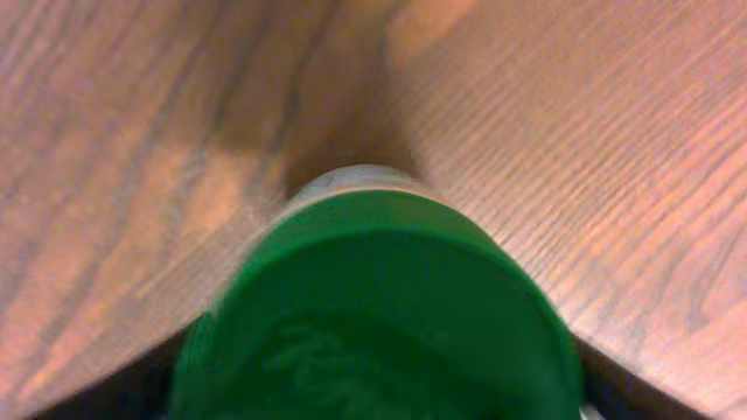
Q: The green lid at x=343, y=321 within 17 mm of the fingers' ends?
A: no
